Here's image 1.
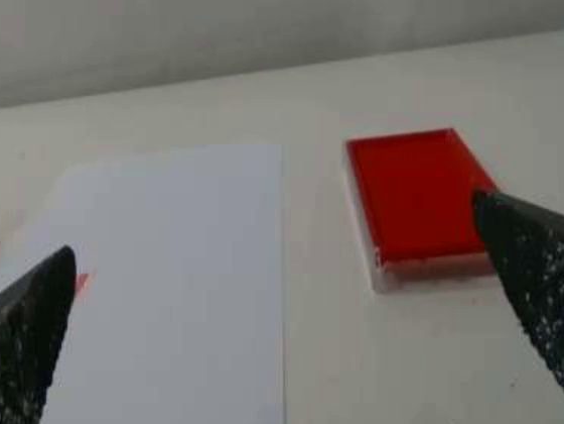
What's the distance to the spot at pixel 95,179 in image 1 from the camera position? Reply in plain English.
Its depth is about 41.6 cm.

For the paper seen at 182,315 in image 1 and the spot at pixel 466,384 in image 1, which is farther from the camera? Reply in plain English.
My answer is the paper seen at 182,315 in image 1.

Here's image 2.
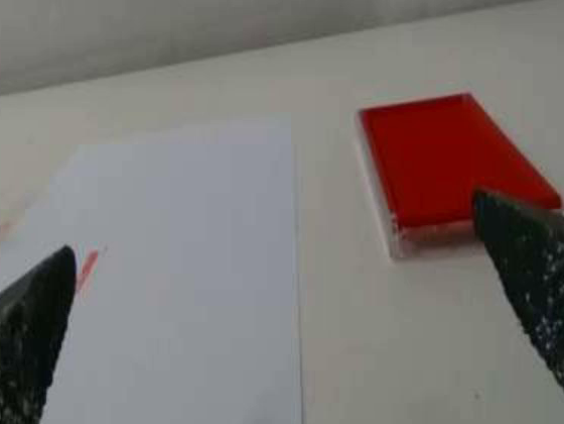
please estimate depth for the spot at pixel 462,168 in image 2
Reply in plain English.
Depth: 31.2 cm.

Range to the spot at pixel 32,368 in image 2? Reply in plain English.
Looks like 9.4 cm.

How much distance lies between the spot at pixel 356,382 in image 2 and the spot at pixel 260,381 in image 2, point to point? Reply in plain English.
About 4.2 cm.

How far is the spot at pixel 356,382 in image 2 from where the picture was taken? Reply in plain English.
21.8 cm from the camera.

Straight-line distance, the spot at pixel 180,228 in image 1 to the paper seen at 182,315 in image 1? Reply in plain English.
roughly 7.8 cm

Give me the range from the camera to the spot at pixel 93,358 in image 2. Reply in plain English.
It's roughly 24.3 cm from the lens.

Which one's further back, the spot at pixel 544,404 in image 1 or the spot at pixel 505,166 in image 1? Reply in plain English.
The spot at pixel 505,166 in image 1, by depth.

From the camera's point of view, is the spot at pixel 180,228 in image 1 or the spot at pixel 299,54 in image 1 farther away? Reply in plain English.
I'd go with the spot at pixel 299,54 in image 1.

